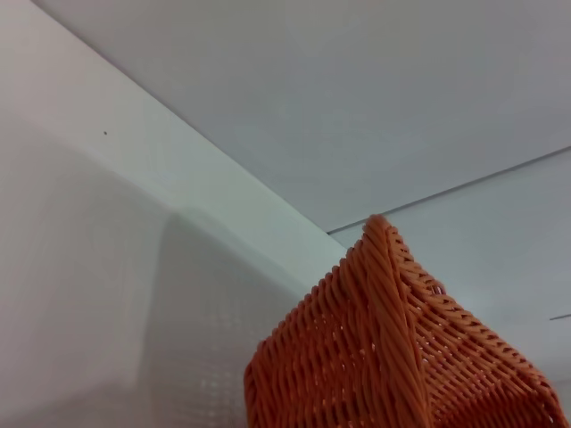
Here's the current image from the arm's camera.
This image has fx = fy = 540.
Is it the case that point x=416, y=96 is closer to the camera than the table located at x=80, y=267? Answer yes or no.
no
Is point x=326, y=117 nearer than 80 centimeters to the camera or not? Answer yes or no.
yes
Depth reading at point x=129, y=53 (centimeters)?
about 34.0 centimeters
what is distance between the table located at x=80, y=267 and point x=62, y=382
(in centimeters)
about 5.6 centimeters
State how much farther from the camera point x=175, y=341 is than point x=62, y=382. (in centimeters)
about 6.6 centimeters
Say how far point x=416, y=96 is from point x=175, y=341. (in centimeters)
about 22.2 centimeters
what is distance of point x=108, y=91 to the camera
(in centimeters)
about 33.4 centimeters
